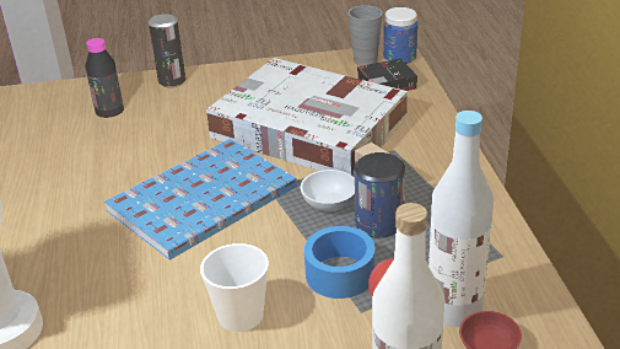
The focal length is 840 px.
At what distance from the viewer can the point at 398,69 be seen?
5.292 ft

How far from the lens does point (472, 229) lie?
1.00 m

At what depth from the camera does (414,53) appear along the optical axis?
5.531 feet

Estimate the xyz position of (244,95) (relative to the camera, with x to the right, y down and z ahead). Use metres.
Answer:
(-0.114, -0.140, 1.492)

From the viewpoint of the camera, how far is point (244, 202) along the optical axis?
1.31 m

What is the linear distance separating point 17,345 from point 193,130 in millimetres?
541

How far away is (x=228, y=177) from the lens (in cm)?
136.2

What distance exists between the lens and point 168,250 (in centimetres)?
122.4

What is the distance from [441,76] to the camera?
9.503 feet

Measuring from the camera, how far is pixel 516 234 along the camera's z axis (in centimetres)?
124.1

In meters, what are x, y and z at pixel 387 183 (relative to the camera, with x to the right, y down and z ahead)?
(0.110, 0.013, 1.187)

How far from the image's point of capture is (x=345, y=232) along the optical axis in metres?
1.19

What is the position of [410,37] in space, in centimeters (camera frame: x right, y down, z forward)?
(20.1, -27.4, 165.6)
